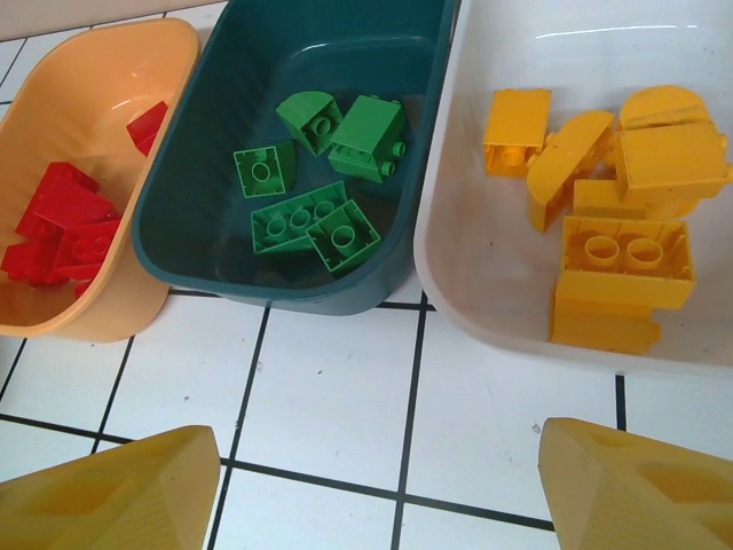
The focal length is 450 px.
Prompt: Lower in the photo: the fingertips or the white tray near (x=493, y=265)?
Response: The fingertips

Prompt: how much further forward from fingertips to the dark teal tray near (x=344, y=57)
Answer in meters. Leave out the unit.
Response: 0.315

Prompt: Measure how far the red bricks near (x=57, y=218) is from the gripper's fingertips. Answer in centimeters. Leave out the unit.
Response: 31.7

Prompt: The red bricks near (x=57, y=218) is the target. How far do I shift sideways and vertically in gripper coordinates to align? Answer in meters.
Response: left: 0.217; down: 0.028

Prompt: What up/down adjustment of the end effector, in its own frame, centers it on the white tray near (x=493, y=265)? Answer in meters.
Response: down: 0.033

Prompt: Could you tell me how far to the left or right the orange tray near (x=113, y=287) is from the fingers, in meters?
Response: left: 0.148

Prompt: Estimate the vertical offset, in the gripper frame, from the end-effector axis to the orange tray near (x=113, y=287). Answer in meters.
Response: down: 0.047

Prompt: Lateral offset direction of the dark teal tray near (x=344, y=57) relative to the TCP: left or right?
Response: left

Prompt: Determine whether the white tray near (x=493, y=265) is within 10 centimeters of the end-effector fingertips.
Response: No

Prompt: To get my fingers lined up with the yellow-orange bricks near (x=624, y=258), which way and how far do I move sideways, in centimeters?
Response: right: 10.5

